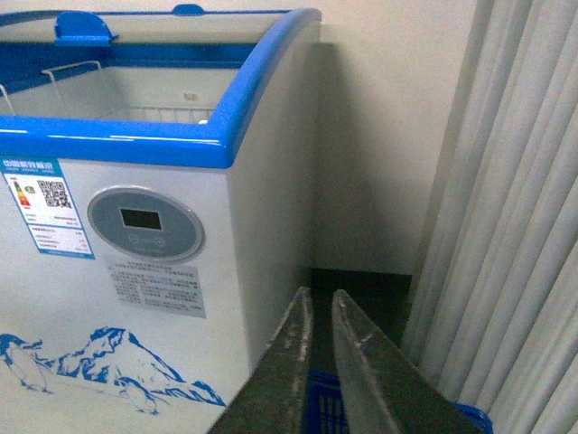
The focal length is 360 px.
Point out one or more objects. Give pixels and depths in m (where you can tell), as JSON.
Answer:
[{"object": "oval grey display", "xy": [145, 223], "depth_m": 0.347}, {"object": "blue plastic crate", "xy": [325, 411]}]

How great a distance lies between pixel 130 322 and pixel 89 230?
5.27 inches

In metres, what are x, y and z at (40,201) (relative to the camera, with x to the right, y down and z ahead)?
(-0.253, -0.021, 0.362)

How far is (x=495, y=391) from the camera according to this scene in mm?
609

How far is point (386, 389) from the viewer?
0.208 feet

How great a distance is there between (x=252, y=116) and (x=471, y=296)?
1.750ft

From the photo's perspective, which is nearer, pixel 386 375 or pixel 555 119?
pixel 386 375

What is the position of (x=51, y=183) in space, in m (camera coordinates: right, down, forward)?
(-0.231, -0.036, 0.346)

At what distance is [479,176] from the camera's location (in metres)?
0.615

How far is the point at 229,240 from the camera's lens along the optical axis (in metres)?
0.339

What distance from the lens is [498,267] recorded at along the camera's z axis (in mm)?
560

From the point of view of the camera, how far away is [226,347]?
0.427m

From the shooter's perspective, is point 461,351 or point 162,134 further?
point 461,351

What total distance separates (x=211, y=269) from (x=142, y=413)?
1.153ft

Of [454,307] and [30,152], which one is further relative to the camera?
[454,307]

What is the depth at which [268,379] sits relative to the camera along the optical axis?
0.214 feet

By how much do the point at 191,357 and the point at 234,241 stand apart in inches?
7.95

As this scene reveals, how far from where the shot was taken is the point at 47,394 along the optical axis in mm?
584
